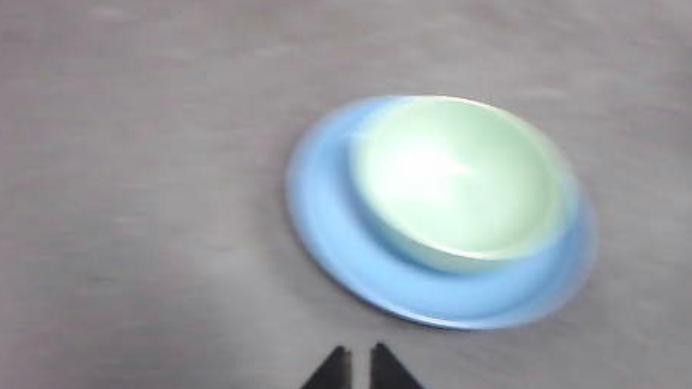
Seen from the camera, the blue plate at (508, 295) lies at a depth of forty-four centimetres.
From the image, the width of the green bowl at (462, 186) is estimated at fourteen centimetres.
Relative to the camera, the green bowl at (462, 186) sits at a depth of forty-nine centimetres.
